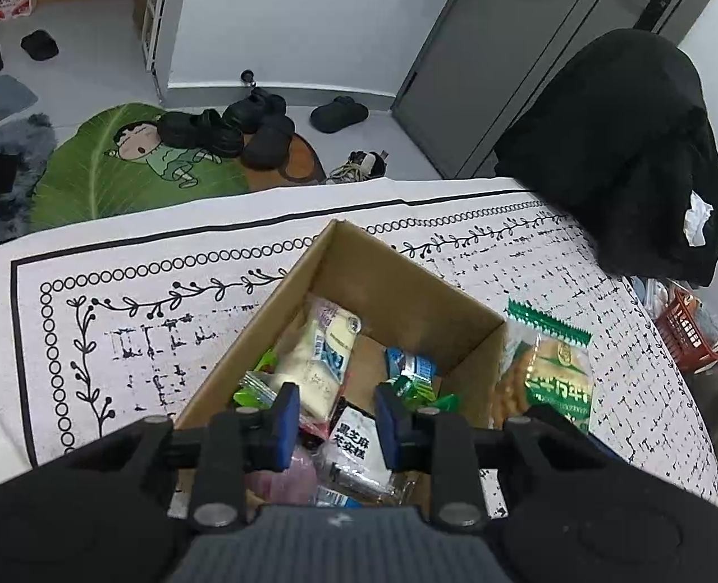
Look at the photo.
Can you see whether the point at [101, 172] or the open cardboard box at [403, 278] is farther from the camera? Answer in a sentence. The point at [101, 172] is further.
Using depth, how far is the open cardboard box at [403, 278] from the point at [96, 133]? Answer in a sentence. They're about 42.4in apart.
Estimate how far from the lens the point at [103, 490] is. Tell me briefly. Close to 2.3in.
